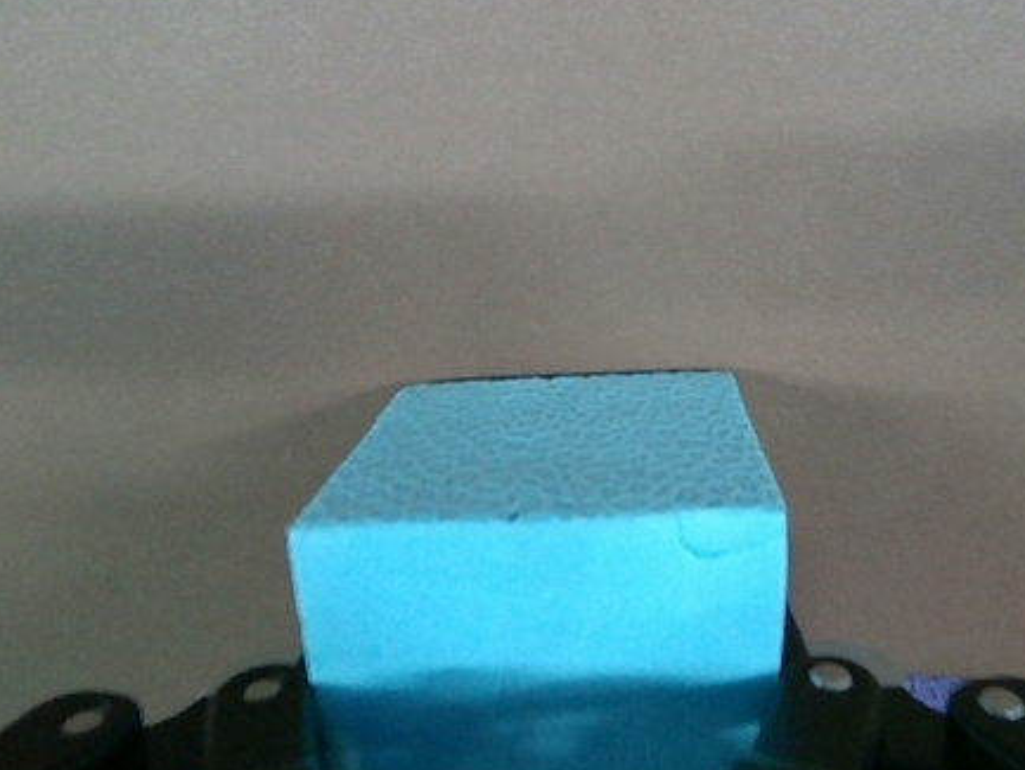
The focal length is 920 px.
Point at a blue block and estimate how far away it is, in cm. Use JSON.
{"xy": [543, 562], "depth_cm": 11.2}
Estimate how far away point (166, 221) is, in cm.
16.8
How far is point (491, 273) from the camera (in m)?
0.168
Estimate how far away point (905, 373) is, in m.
0.170
